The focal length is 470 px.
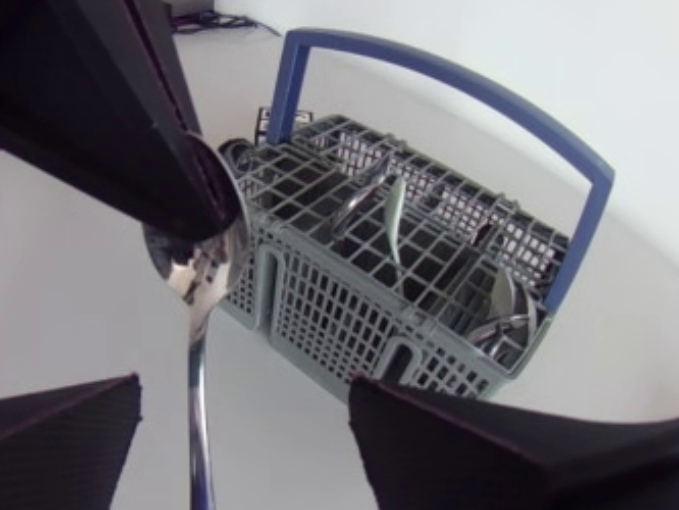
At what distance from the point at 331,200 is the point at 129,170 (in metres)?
0.200

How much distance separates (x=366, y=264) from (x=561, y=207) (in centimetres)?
43.9

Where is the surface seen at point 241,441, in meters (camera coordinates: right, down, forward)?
(-0.061, 0.123, 0.282)

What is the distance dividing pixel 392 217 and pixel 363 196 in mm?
64

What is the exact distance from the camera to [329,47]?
25.8 cm

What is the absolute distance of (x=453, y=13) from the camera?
2.114ft

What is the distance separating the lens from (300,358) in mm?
324

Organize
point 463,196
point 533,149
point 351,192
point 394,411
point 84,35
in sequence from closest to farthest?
point 84,35
point 394,411
point 351,192
point 463,196
point 533,149

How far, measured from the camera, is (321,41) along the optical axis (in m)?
0.258

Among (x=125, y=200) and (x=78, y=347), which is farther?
(x=78, y=347)

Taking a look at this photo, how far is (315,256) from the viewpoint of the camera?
10.06 inches

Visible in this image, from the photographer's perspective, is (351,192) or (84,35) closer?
(84,35)

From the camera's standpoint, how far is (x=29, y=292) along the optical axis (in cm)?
32.7

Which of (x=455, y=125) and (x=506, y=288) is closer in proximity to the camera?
(x=506, y=288)

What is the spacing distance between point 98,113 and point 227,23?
938mm

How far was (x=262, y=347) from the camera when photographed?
340mm

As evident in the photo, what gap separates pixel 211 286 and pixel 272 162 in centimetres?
20.0

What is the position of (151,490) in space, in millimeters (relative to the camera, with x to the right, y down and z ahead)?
(-110, 147, 243)

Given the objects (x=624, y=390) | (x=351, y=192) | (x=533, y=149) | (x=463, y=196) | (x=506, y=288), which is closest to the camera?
(x=506, y=288)

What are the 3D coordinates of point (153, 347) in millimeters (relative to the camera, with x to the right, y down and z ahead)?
(-136, 69, 319)

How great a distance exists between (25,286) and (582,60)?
0.718 metres

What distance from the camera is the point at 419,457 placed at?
0.076 meters

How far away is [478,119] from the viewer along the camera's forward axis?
708 mm
